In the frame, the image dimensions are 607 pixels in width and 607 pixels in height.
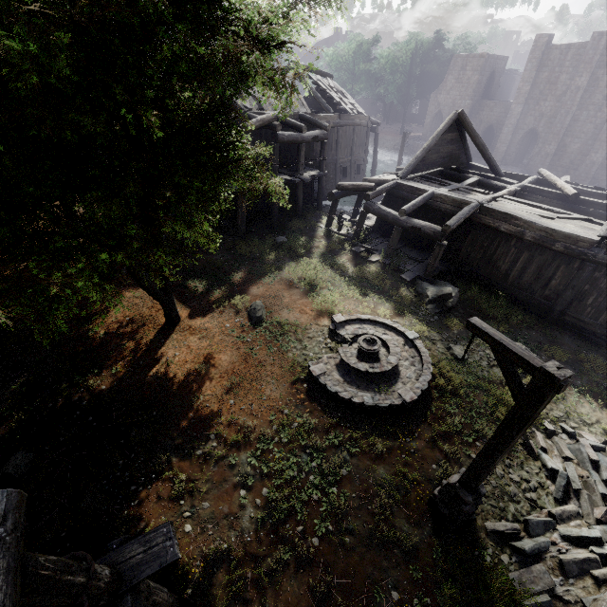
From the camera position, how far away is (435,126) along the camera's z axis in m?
43.0

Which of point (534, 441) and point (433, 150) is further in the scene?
point (433, 150)

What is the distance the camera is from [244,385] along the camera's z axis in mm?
9344

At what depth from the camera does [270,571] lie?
5.98 m

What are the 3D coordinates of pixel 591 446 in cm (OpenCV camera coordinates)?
(772, 383, 814)

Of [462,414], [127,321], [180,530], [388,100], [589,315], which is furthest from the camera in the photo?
[388,100]

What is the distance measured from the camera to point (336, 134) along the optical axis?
23.4 metres

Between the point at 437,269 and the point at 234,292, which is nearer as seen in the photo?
the point at 234,292

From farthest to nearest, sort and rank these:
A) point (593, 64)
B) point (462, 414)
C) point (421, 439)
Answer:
point (593, 64)
point (462, 414)
point (421, 439)

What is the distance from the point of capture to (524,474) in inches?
309

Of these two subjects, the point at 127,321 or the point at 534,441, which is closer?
the point at 534,441

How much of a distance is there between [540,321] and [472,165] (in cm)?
1352

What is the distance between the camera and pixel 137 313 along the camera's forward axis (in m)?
11.6

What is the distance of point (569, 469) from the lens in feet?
25.3

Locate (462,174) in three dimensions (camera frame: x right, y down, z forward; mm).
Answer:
(9585, -7811, 18312)

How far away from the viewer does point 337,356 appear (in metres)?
10.3

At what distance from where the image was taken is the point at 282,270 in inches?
582

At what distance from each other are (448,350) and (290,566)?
8.43m

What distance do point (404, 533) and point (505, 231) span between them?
1249cm

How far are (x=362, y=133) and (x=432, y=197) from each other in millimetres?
14414

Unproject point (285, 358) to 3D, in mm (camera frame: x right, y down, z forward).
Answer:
(-630, 1859, 10344)

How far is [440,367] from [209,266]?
10.9 m

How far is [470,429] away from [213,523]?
23.6 feet
